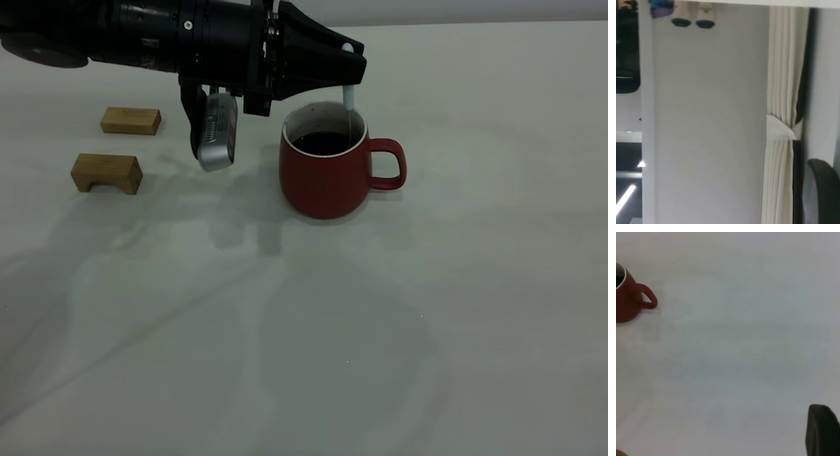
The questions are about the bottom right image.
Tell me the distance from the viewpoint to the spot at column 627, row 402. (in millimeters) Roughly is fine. Approx. 496 millimetres
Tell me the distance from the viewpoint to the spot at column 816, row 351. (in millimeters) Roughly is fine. Approx. 534 millimetres
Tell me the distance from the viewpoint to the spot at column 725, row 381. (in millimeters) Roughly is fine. Approx. 509 millimetres
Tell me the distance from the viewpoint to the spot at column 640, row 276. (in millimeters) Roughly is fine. Approx. 639 millimetres
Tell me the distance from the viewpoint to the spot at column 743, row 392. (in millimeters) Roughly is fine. Approx. 497 millimetres
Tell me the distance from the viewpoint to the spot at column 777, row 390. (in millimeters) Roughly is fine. Approx. 497 millimetres
